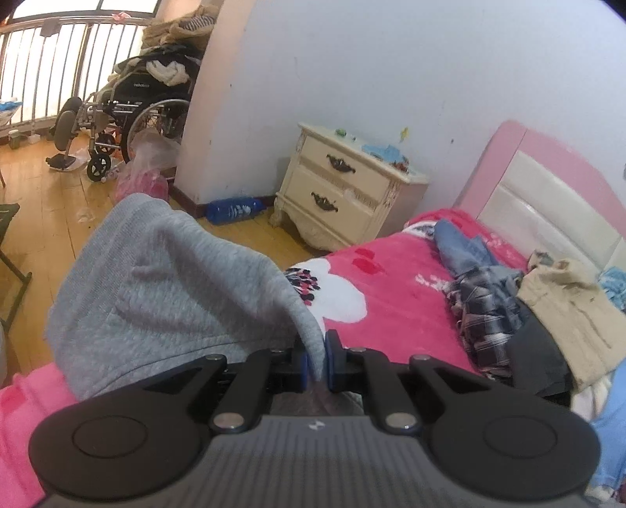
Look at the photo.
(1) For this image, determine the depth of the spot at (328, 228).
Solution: The camera is 125.2 cm from the spot at (328, 228).
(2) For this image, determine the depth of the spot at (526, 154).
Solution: The camera is 93.3 cm from the spot at (526, 154).
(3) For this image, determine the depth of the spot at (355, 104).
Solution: The camera is 133.4 cm from the spot at (355, 104).
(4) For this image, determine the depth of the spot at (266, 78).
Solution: The camera is 104.7 cm from the spot at (266, 78).
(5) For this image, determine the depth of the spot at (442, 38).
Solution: The camera is 98.9 cm from the spot at (442, 38).
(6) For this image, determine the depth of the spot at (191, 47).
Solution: The camera is 103.6 cm from the spot at (191, 47).
